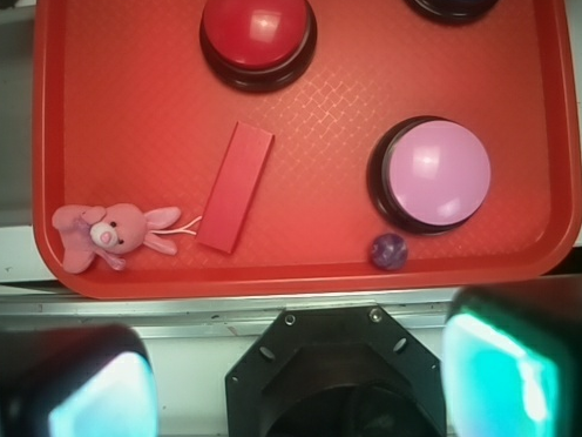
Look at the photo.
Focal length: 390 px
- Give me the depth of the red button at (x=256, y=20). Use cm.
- Roughly 25.4 centimetres from the viewpoint.
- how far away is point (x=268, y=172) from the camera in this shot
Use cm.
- Roughly 28.7 centimetres from the viewpoint.
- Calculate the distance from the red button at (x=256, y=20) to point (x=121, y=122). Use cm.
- About 12.7 centimetres, straight-line.
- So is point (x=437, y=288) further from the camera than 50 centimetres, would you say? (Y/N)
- N
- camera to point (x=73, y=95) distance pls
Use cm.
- Around 29.2 centimetres.
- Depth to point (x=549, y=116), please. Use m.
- Approximately 0.283 metres.
